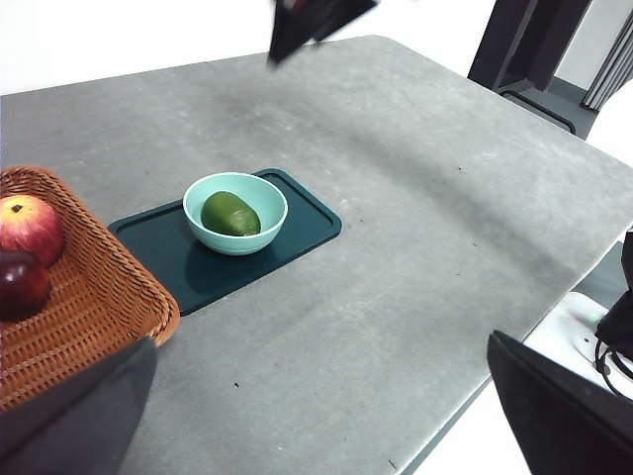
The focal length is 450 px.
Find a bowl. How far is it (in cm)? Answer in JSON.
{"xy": [258, 192], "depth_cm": 58.3}
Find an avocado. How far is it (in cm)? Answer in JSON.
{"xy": [225, 215], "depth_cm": 53.3}
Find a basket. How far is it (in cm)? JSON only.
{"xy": [106, 302], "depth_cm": 45.9}
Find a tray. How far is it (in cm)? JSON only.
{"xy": [199, 276], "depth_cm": 51.9}
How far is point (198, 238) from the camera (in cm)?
53.7
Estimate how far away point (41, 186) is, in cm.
50.5
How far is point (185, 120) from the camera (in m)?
0.76
